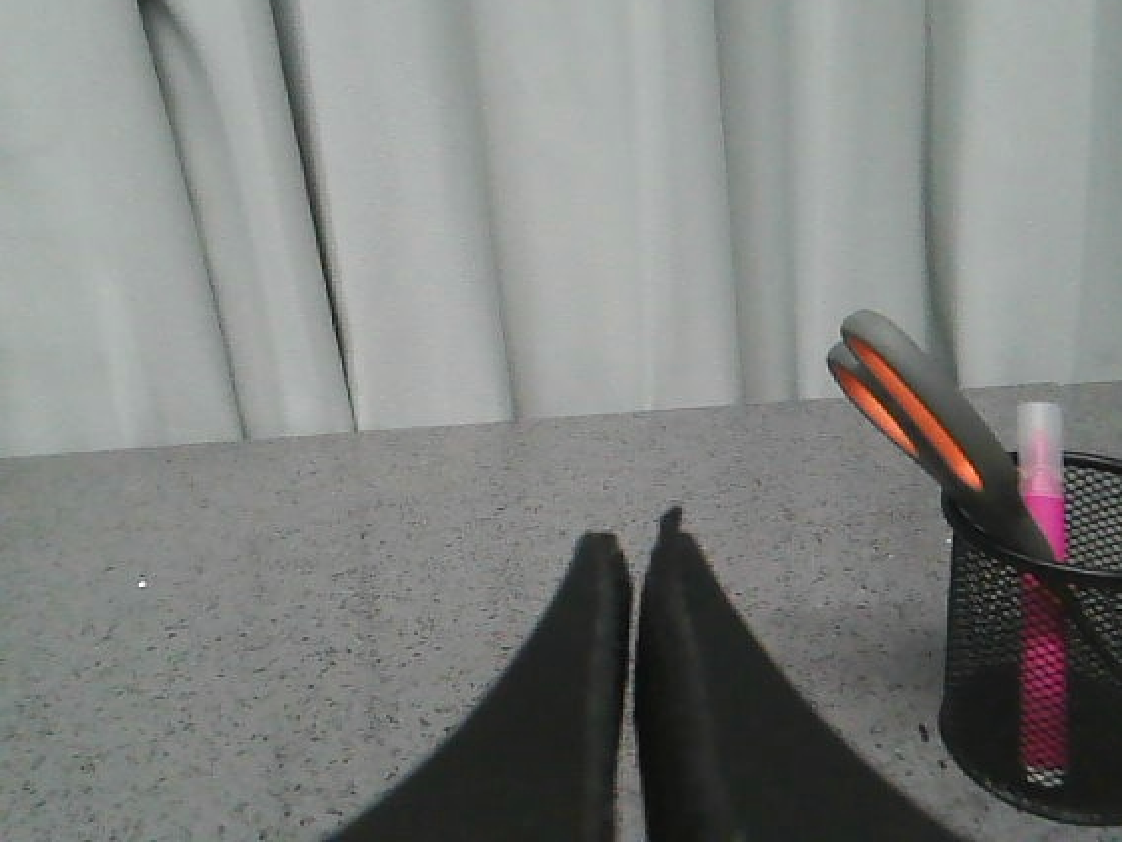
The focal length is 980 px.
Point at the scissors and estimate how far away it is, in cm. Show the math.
Pixel: (880, 369)
Endpoints: (842, 331), (1043, 532)
Apparent size = sqrt((1043 - 842)^2 + (532 - 331)^2) = 284 px
Real size ≈ 9.0 cm
Distance = focal length * real size / apparent size = 980 * 9.0 / 284 = 31.1 cm
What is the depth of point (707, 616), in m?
0.091
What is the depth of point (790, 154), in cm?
63.8
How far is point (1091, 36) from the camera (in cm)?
60.9
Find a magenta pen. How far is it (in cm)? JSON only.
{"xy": [1043, 647], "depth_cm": 31.1}
